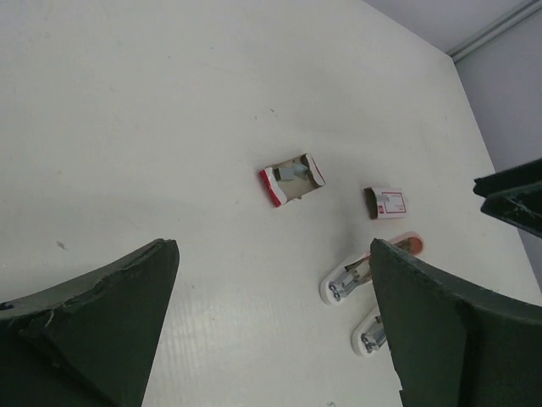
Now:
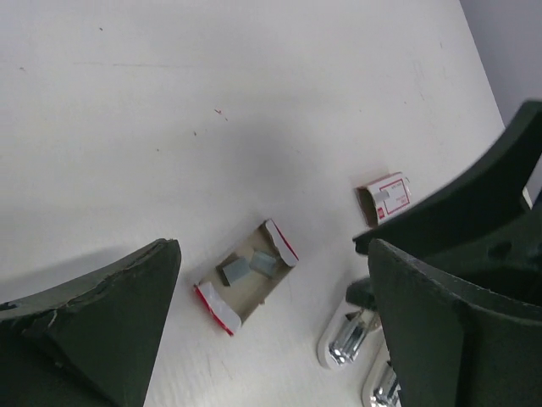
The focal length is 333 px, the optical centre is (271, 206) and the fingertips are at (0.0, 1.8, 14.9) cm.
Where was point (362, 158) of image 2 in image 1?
[370, 171]
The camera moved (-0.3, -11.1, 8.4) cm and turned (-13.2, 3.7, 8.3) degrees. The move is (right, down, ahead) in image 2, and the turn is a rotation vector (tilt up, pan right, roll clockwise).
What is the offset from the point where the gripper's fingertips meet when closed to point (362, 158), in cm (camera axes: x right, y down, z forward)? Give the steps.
In image 1: (370, 171)
Lens distortion: small
With the camera's turn undone = (370, 171) rotated by (13.2, -3.7, -8.3) degrees = (340, 78)
Shift in y = 78 - 158 = -80 px
Pixels from centre = 78 - 206 = -128 px
Depth = (focal length * move down - pixels from centre * move ahead) / shift = (333 * (-11.1) - (-128) * 8.4) / (-80) = (-3696.3 - (-1075.2)) / (-80) = -2621.1 / (-80) = 32.8 cm
Right of the camera = (x - centre x) * depth / focal length = (362 - 271) * 32.8 / 333 = 9.0 cm
Down from the camera = (y - centre y) * depth / focal length = (158 - 206) * 32.8 / 333 = -4.7 cm
Offset = (right, down, depth) - fingertips = (9.0, -4.7, 32.8) - (0.0, 1.8, 14.9) = (9.0, -6.5, 17.9) cm
Between the fingers? no
